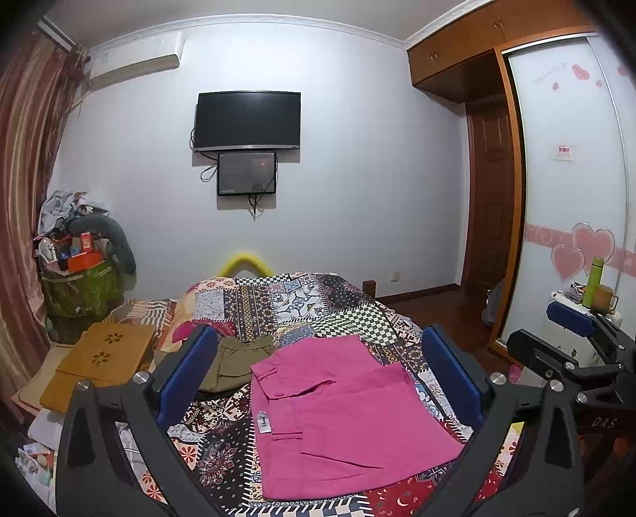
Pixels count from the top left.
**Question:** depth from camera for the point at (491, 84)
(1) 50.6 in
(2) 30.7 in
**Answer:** (1)

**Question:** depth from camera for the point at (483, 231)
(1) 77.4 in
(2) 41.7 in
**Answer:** (1)

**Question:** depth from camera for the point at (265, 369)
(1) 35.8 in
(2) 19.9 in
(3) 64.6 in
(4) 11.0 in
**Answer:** (2)

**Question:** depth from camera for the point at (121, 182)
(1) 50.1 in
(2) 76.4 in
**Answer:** (1)

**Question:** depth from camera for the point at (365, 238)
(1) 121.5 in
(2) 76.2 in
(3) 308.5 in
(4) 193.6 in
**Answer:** (2)

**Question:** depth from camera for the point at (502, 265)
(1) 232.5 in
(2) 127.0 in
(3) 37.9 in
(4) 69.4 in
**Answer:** (4)

